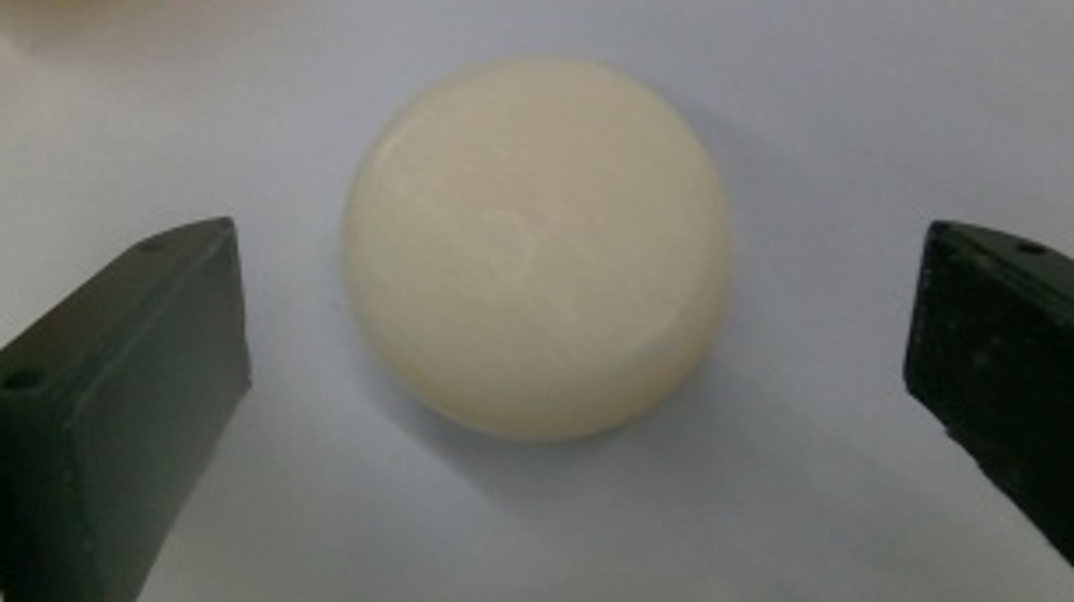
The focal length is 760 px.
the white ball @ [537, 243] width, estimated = 6.4 centimeters.
